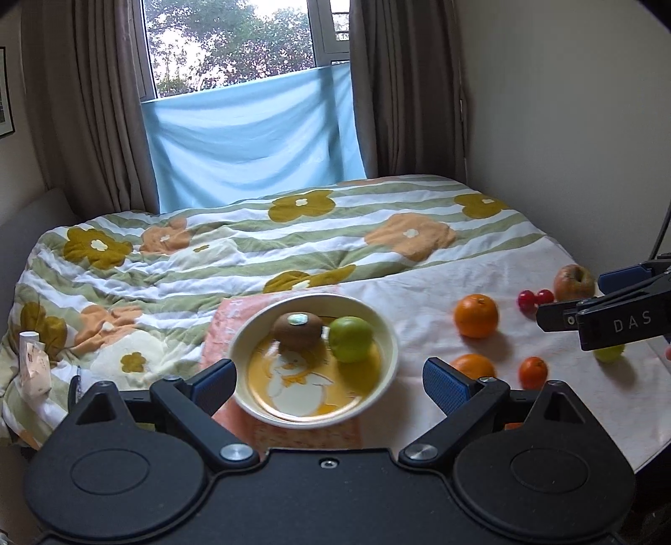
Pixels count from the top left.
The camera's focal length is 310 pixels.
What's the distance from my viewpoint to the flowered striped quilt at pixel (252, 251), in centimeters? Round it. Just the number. 99
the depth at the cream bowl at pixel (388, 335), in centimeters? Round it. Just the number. 35
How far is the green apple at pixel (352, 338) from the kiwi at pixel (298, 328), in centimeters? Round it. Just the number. 7
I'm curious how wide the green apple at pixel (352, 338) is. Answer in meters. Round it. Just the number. 0.05
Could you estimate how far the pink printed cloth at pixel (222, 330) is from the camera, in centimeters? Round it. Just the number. 42
